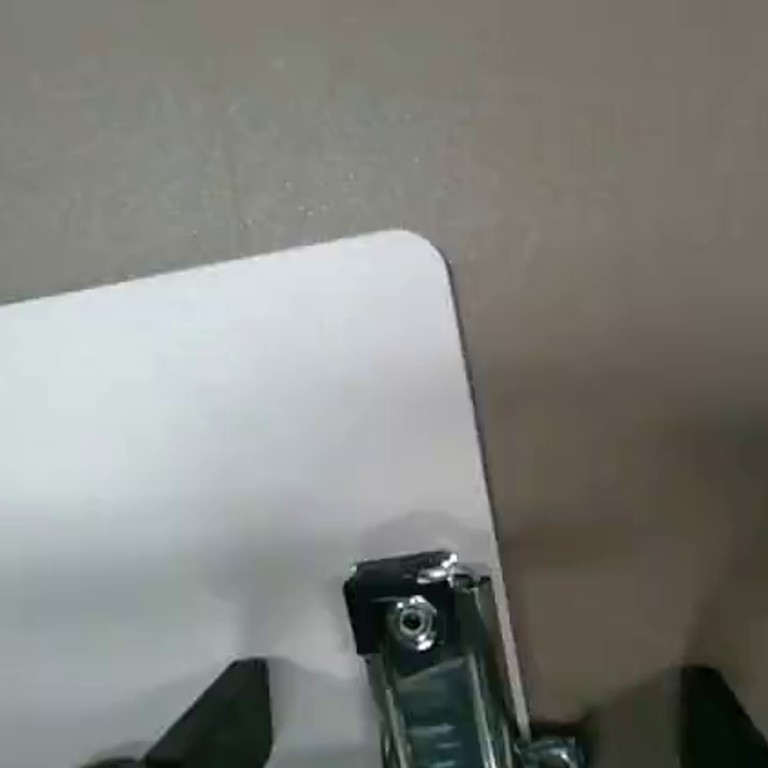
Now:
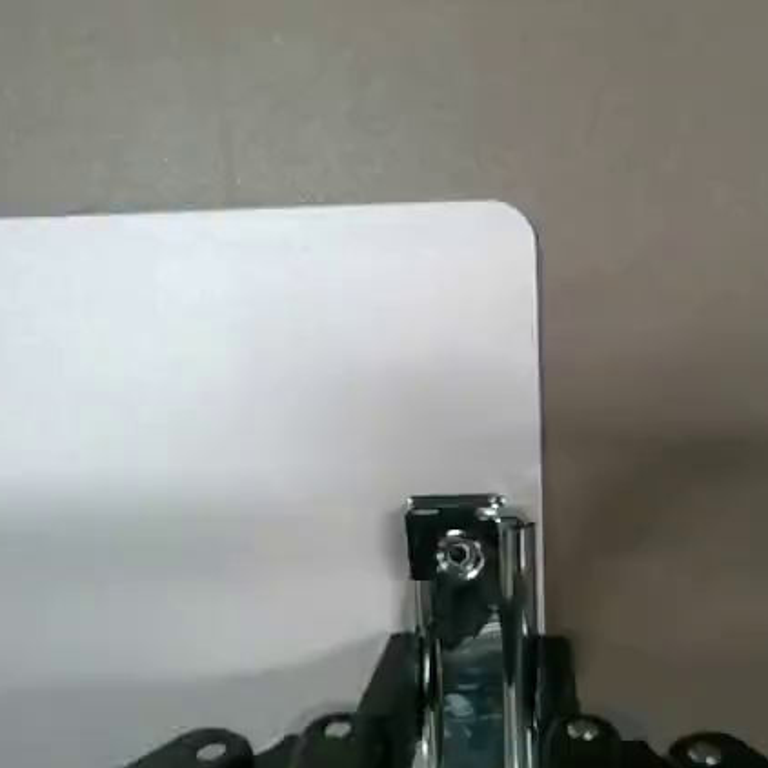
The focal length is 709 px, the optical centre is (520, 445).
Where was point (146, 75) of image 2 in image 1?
[149, 120]
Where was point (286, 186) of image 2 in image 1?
[297, 220]
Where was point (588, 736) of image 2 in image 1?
on the gripper
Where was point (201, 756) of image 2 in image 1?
on the gripper
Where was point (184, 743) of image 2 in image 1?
on the gripper
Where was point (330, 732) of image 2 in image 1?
on the gripper
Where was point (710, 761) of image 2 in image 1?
on the gripper
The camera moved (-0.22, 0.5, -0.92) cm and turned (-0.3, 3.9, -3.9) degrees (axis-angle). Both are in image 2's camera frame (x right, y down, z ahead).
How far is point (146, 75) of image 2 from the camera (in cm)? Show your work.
In image 1: (149, 120)
Lens distortion: small
With the camera's turn undone = (149, 120) rotated by (0.3, -3.9, 3.9) degrees = (109, 76)
Shift in x = 109 − 146 = -37 px
Pixels from centre = 109 − 520 = -411 px
Depth = (focal length × move right − pixels from centre × move ahead) / shift = (709 × (-0.22) − (-411) × (-0.92)) / (-37) = (-155.98 − 378.12) / (-37) = -534.1 / (-37) = 14.4 cm
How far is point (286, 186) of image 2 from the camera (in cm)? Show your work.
In image 1: (297, 220)
Lens distortion: small
With the camera's turn undone = (297, 220) rotated by (0.3, -3.9, 3.9) degrees = (259, 194)
Shift in x = 259 − 286 = -27 px
Pixels from centre = 259 − 520 = -261 px
Depth = (focal length × move right − pixels from centre × move ahead) / shift = (709 × (-0.22) − (-261) × (-0.92)) / (-27) = (-155.98 − 240.12) / (-27) = -396.1 / (-27) = 14.7 cm
